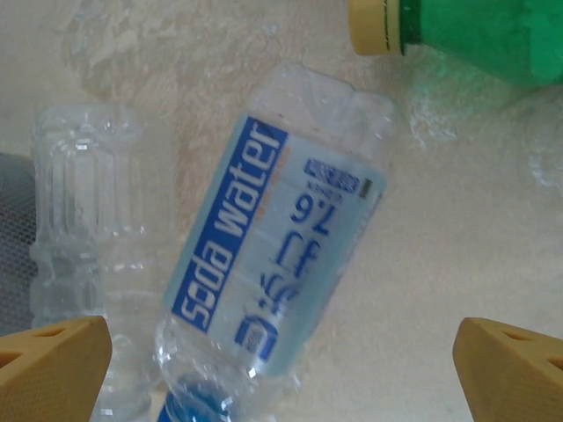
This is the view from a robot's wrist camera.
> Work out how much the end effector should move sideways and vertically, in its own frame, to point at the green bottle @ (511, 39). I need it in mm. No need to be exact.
The in-plane displacement from the gripper axis to the green bottle @ (511, 39) amounts to 67 mm right and 72 mm up.
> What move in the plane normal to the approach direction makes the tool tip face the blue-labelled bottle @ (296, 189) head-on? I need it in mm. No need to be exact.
Move the gripper 4 mm right and 30 mm up.
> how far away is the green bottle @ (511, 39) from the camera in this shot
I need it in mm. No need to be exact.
102 mm, roughly.
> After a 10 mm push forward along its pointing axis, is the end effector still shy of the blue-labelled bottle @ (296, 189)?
yes
